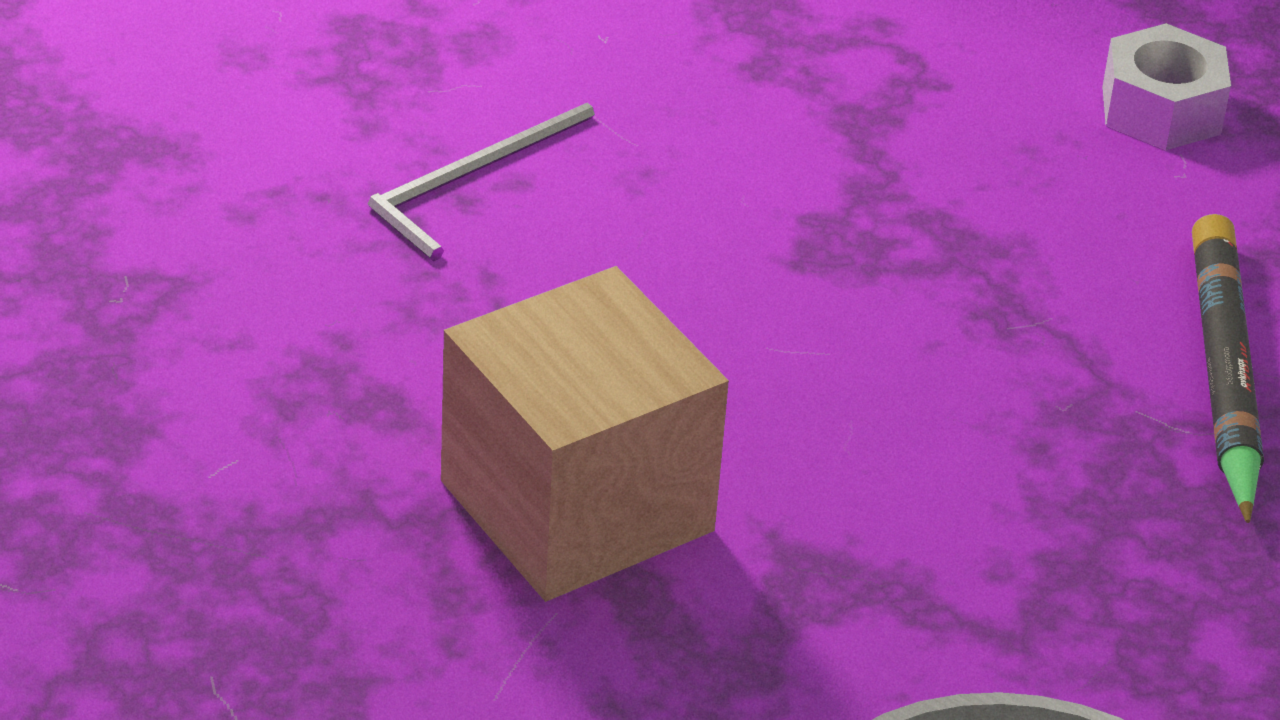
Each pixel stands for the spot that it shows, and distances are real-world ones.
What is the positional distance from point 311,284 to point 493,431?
0.358 ft

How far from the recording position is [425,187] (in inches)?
35.54

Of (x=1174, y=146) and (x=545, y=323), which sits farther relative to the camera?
(x=1174, y=146)

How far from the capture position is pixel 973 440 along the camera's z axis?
0.842 m

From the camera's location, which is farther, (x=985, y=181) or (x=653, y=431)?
(x=985, y=181)

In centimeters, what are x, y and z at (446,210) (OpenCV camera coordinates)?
(-5.1, -4.0, 90.0)

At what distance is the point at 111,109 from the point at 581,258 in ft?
0.461

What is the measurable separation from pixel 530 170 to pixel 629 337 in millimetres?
135

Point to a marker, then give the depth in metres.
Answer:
(1228, 357), 0.854 metres

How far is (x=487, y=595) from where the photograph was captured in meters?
0.792

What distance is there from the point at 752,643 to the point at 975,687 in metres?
0.052

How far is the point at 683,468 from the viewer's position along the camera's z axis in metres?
0.791

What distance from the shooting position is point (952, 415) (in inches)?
33.42

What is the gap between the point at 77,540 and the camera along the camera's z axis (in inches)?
31.45

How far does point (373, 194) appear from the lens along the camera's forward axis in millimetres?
904

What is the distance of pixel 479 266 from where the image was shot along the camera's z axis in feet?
2.898

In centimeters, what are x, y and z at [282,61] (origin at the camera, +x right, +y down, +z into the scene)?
(-10.0, -8.3, 94.7)

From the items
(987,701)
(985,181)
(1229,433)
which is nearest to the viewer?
(987,701)

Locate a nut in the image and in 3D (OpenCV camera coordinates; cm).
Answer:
(1166,86), at (14.4, -7.5, 93.1)
